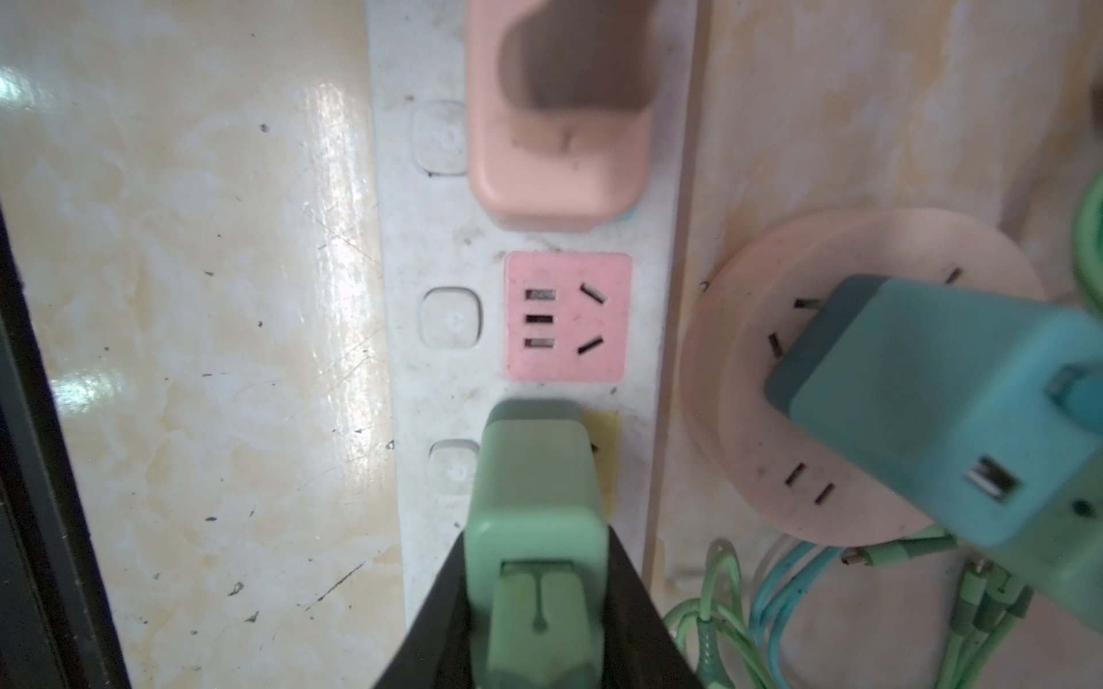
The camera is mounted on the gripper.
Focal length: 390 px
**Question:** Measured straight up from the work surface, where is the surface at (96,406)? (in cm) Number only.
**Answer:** 0

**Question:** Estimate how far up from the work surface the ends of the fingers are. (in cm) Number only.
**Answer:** 5

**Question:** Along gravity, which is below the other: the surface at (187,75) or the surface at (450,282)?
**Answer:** surface at (187,75)

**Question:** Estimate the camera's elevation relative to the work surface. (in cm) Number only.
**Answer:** 13

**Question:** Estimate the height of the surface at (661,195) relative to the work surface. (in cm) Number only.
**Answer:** 3

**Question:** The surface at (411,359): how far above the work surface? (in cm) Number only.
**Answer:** 3

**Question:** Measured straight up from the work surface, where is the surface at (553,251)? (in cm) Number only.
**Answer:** 3

